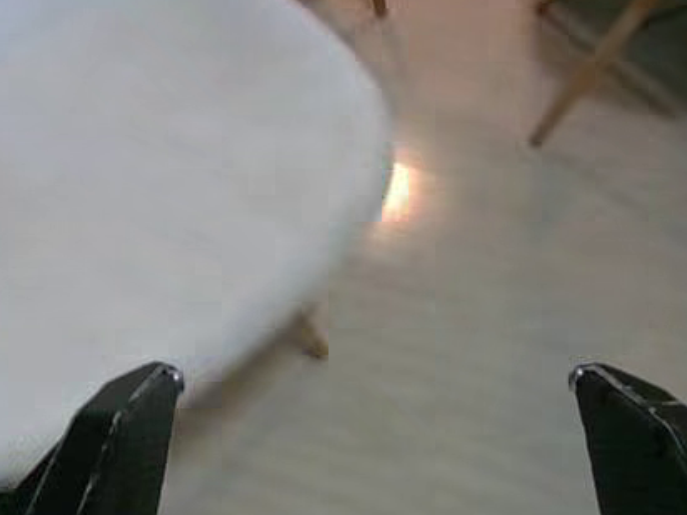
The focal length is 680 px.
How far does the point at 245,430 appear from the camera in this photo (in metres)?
0.817

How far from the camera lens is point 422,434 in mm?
838

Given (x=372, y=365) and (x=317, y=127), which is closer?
(x=317, y=127)

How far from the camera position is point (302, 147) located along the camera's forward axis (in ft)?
1.711

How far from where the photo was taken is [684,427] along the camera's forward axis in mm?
83

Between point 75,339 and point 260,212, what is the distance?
0.507 feet

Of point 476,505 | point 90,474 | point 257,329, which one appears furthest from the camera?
point 476,505

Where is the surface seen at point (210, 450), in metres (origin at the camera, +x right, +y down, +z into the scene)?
(-0.160, 0.233, 0.803)

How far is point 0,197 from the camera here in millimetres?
475

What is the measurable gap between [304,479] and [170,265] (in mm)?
433

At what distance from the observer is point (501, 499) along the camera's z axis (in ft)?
2.669

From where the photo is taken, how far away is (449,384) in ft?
2.858

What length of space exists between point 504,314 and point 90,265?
24.35 inches

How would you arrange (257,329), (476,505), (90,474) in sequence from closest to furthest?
1. (90,474)
2. (257,329)
3. (476,505)

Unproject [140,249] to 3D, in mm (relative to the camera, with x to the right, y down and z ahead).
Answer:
(-139, -5, 466)

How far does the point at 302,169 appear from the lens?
0.513m

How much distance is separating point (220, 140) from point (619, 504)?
464 mm

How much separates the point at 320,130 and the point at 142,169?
0.137 metres

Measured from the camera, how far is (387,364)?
2.872 ft

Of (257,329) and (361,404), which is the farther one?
(361,404)

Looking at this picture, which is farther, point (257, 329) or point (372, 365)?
point (372, 365)

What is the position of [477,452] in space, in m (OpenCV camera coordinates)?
(0.166, 0.243, 0.835)

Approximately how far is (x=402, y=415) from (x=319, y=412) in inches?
4.13
